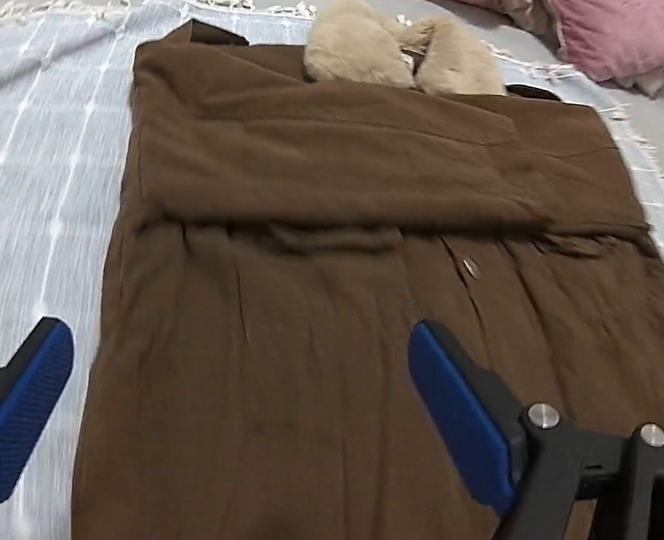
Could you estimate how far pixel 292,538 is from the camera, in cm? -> That's 20 cm.
